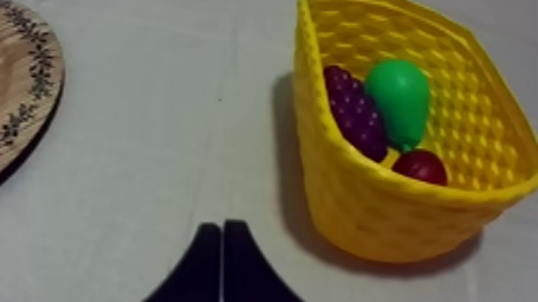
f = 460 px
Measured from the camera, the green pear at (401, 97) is 15.0 inches away.
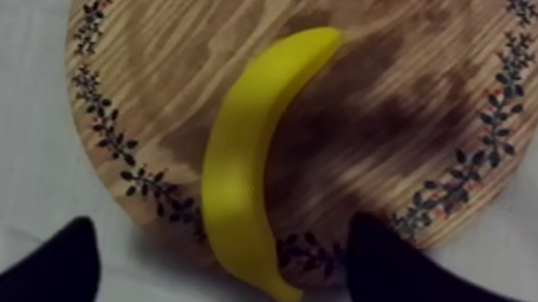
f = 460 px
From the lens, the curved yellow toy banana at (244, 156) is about 8.9 inches away.
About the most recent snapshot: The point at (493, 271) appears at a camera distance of 9.1 inches.
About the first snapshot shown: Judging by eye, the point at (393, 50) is 16.6 inches from the camera.
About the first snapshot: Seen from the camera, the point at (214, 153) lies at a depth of 13.9 inches.
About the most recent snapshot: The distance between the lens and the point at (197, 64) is 10.7 inches.
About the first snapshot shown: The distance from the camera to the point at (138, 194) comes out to 12.3 inches.
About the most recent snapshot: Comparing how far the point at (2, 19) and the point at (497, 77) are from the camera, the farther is the point at (2, 19).
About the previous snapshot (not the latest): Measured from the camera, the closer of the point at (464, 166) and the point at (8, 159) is the point at (8, 159).
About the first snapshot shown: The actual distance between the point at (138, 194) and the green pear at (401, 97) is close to 9.0 inches.
